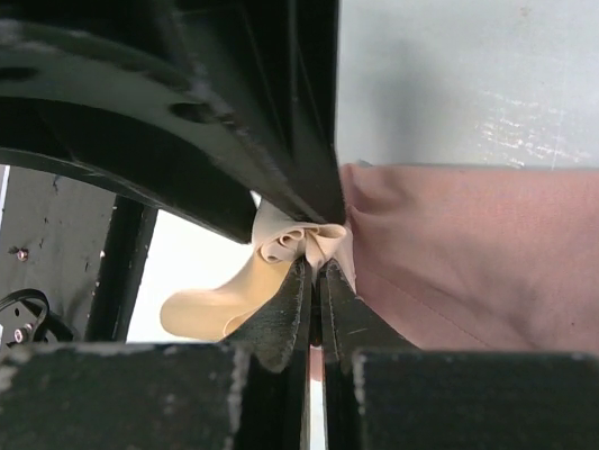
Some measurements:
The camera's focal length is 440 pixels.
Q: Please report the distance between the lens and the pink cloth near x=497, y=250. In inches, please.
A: 5.5 in
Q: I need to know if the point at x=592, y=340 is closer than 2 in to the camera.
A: no
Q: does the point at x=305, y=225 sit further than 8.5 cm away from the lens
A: yes
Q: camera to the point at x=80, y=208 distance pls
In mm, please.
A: 289 mm
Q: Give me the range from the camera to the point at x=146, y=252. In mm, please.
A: 262 mm
